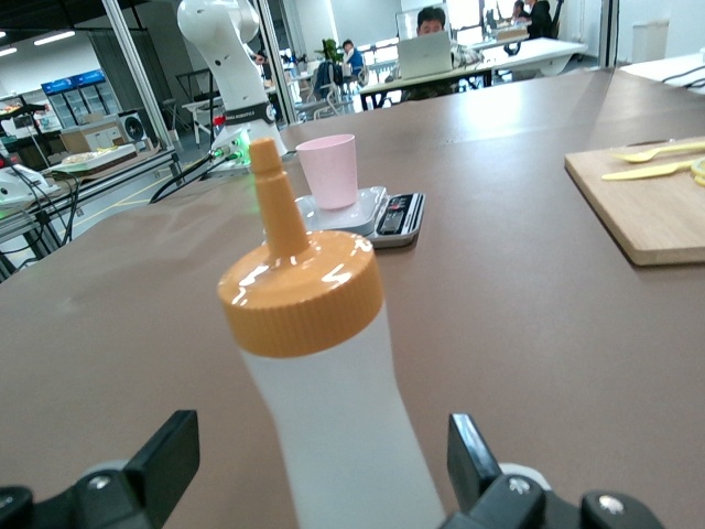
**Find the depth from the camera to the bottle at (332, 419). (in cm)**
about 13.4 centimeters

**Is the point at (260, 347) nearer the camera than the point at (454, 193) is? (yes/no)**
yes

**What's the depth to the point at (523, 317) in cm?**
about 34.4 centimeters

